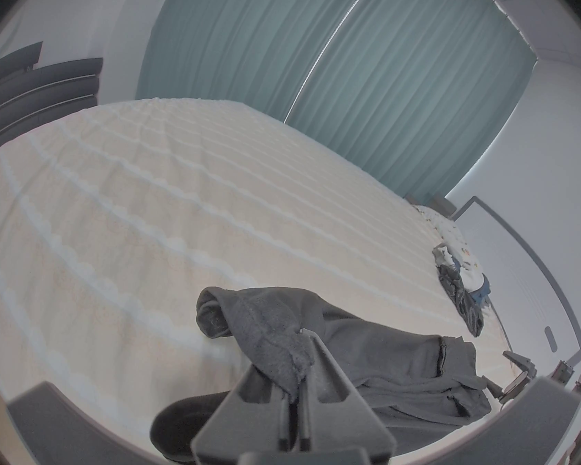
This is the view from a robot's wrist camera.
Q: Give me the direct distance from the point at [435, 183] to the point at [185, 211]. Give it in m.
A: 2.055 m
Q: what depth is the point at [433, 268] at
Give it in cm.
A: 51.3 cm
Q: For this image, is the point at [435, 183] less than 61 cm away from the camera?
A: No
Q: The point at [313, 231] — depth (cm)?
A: 30.7 cm
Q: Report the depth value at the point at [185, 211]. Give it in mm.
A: 205 mm
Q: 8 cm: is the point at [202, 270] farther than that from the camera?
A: Yes
